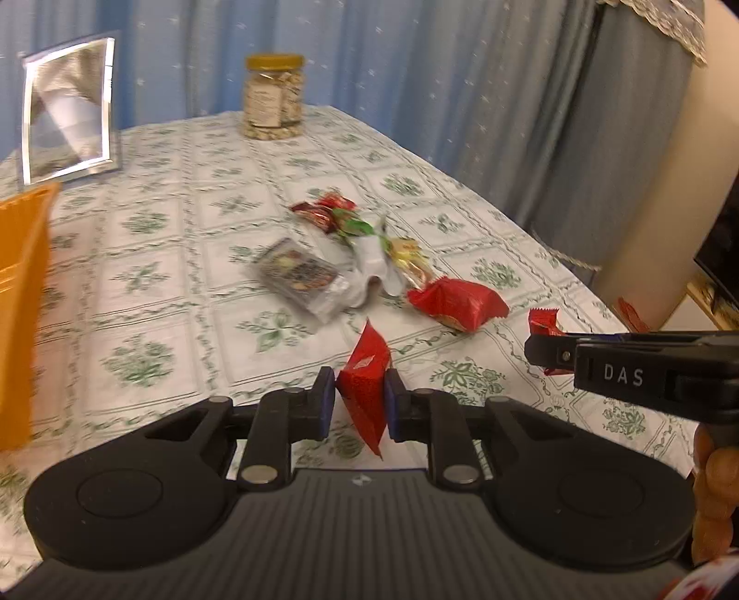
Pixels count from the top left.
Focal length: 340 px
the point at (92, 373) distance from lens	6.7in
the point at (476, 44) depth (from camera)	31.6in
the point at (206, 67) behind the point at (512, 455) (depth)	19.6in
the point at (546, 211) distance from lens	46.1in
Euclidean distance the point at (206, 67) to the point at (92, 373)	26.8in
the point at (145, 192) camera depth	13.3in
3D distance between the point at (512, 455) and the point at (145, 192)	16.8in
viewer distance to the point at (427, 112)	33.7in
